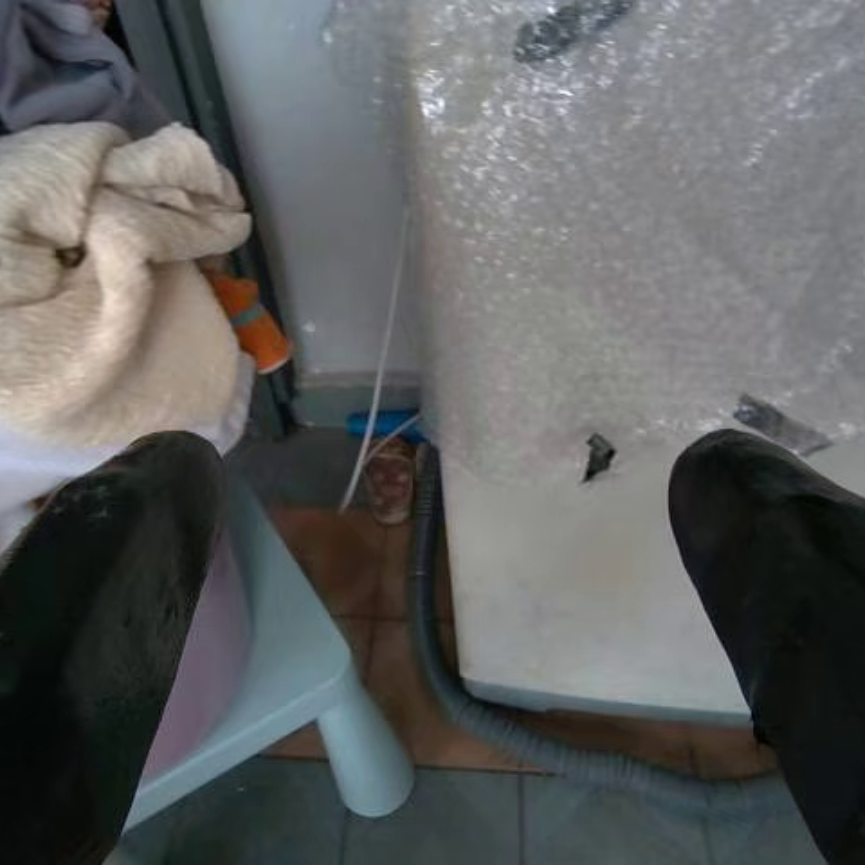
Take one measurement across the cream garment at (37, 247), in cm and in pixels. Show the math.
Physical span ~ 12.7 cm
Edge pixels: (37, 128), (37, 438)
Apparent span = 438 - 128 = 310 px
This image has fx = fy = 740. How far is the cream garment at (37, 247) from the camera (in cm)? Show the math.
Depth = focal length * physical span / apparent span = 740 * 12.7 / 310 = 30.3 cm
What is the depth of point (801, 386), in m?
0.387
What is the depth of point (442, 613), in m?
0.901
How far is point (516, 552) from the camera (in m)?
0.606
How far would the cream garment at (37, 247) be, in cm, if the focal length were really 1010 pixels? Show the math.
Depth = focal length * physical span / apparent span = 1010 * 12.7 / 310 = 41.4 cm
